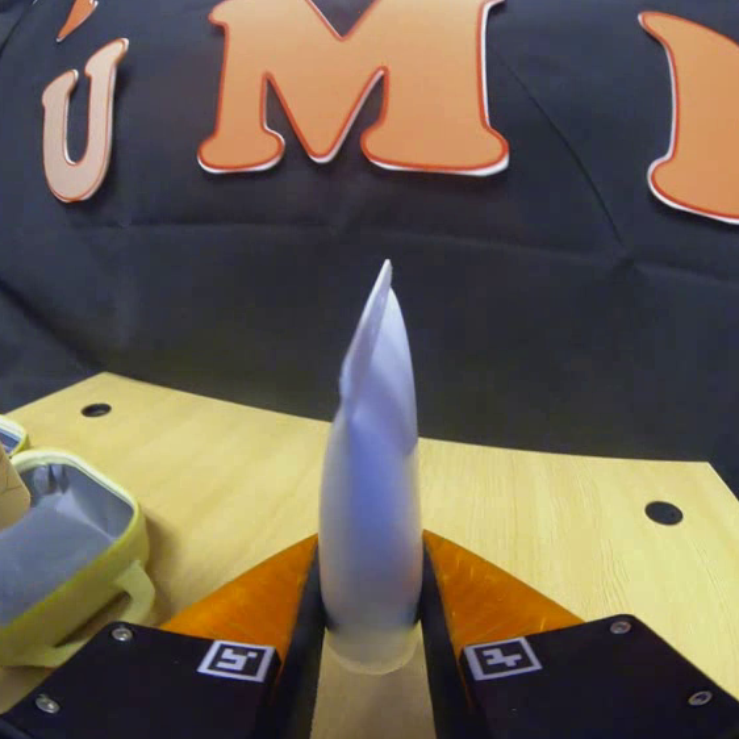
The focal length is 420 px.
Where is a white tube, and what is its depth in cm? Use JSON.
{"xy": [374, 484], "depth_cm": 9.5}
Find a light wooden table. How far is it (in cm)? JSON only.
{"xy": [571, 524], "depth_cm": 39.3}
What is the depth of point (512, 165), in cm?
36.6
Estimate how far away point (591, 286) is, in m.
0.40
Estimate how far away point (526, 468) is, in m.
0.50
